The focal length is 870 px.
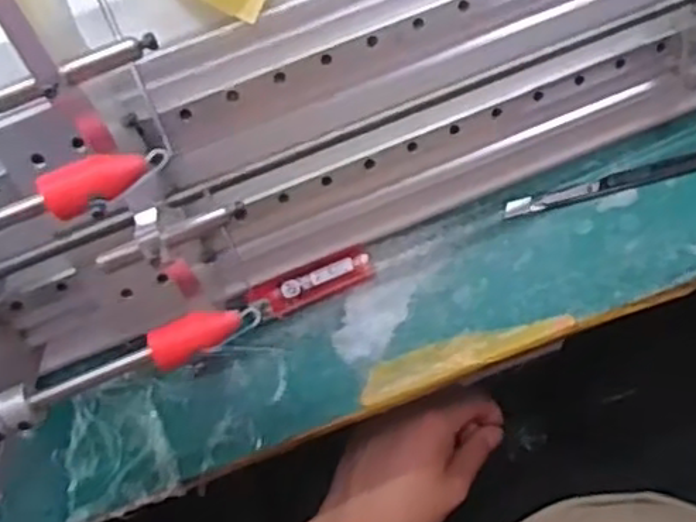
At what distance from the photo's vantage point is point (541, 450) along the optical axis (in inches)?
28.84

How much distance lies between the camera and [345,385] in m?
0.518

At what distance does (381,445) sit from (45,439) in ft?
0.675

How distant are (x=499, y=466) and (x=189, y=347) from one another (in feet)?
1.333

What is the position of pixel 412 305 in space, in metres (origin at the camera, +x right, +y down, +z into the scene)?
(0.041, 0.027, 0.524)

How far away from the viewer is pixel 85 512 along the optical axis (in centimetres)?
52.0

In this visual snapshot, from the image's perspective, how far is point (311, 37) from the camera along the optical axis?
45.4 cm

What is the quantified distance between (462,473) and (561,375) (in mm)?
184

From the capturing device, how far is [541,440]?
73.3 cm

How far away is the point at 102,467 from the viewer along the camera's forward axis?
0.528 m

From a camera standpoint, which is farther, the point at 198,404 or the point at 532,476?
the point at 532,476

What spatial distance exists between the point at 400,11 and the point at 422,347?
0.190 m

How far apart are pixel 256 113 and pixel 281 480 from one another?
0.675 metres

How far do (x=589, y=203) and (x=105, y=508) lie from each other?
0.337 metres

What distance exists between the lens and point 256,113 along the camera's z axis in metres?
0.462

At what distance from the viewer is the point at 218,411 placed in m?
0.529

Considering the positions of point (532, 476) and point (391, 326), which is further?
point (532, 476)

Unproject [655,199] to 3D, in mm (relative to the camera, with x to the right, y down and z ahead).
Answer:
(190, -38, 514)

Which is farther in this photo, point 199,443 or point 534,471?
point 534,471

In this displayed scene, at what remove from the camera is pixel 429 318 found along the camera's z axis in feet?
1.710

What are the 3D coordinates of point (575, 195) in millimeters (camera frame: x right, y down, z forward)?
(141, -41, 523)
